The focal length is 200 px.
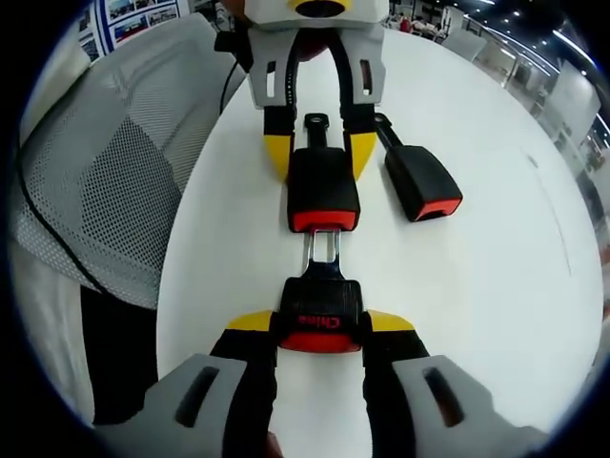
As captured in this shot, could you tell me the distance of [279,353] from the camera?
11.2 cm

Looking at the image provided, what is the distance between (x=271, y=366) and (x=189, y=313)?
9.6 cm

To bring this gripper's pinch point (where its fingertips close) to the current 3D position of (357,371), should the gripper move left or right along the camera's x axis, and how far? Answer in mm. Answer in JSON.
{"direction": "right", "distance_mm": 27}

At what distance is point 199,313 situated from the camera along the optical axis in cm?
12.2

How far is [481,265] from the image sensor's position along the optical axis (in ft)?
0.44

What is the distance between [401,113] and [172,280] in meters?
0.34

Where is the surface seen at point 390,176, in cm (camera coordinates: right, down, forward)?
(7.2, -4.8, 16.9)

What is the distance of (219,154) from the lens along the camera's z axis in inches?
7.70

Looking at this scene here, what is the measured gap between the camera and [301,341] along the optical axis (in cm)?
10.0

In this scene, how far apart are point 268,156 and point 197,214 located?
3.45 inches

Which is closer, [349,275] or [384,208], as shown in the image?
[349,275]

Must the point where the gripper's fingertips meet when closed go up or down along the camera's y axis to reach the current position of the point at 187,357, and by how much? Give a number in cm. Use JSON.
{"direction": "down", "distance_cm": 3.2}

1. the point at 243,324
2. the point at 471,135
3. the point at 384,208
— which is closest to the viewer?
the point at 243,324

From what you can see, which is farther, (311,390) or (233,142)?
(233,142)

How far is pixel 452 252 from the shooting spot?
14.1 centimetres

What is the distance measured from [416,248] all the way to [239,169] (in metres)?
0.17

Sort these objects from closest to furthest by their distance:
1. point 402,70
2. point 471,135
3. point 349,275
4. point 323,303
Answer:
point 323,303
point 349,275
point 471,135
point 402,70

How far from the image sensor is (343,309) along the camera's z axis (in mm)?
108

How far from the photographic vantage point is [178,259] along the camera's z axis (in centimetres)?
14.1

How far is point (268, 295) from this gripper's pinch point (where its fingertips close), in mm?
37

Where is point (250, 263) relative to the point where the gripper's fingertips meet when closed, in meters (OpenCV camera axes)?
(-0.048, -0.037, 0.015)

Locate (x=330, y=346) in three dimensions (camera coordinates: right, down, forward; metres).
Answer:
(0.011, 0.066, 0.099)

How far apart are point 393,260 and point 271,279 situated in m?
0.09

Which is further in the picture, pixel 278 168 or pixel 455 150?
pixel 455 150

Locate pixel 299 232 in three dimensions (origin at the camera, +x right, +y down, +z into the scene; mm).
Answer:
(-8, 3, 148)

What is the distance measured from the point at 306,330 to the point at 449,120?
13.89 inches

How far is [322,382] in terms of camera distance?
102 millimetres
